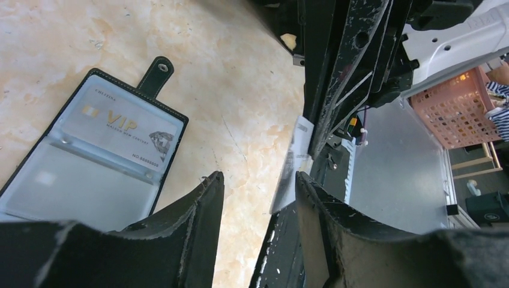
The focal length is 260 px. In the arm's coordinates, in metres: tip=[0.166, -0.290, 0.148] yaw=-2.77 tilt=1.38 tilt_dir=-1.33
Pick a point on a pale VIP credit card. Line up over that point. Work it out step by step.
Pale VIP credit card: at (107, 121)
Where the gripper would land: (179, 217)
Error right in the picture ≈ -0.083 m
Error up in the picture ≈ 0.072 m
Picture right, in the arm's axes = (cos(yaw), sin(yaw)) = (cos(-2.77), sin(-2.77)) = (-0.932, -0.363)
Picture up, in the arm's axes = (-sin(yaw), cos(yaw)) = (0.363, -0.932)
Move = error right * picture right + error up * picture up = -0.083 * (-0.932, -0.363) + 0.072 * (0.363, -0.932) = (0.103, -0.037) m
Target = tip + move = (0.166, -0.290) + (0.103, -0.037) = (0.269, -0.327) m
Distance to move = sqrt(0.103^2 + (-0.037)^2) = 0.109 m
Lined up already (within 0.02 m)? 0.109 >= 0.02, so no
